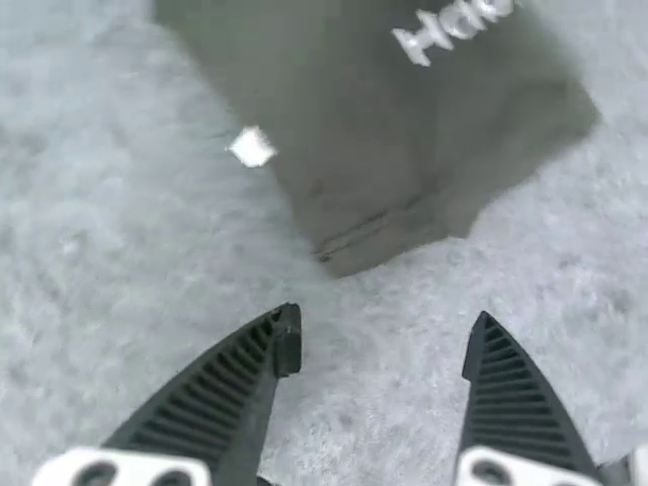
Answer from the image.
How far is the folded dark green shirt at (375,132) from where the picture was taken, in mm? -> 225 mm.
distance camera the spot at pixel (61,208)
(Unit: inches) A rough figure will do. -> 10 in.
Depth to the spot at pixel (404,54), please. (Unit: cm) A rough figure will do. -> 22 cm.
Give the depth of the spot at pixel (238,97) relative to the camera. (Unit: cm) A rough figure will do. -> 21 cm.
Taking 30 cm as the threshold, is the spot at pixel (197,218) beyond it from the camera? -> Nope.
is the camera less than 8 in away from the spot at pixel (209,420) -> Yep.
